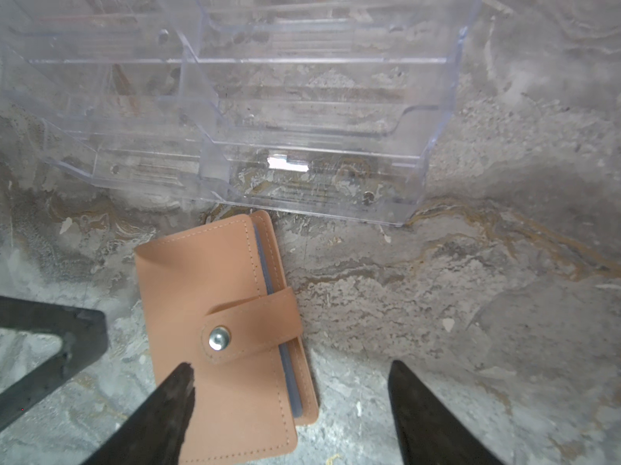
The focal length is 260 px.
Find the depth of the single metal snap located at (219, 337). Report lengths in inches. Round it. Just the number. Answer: 5
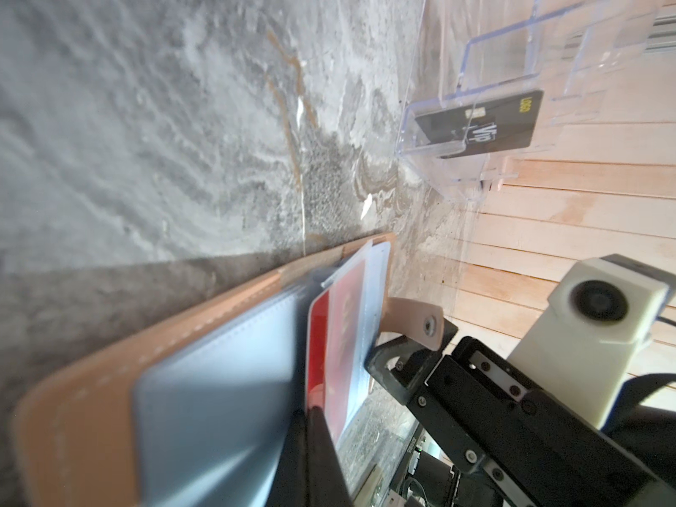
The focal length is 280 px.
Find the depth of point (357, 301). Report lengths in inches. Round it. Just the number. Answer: 5
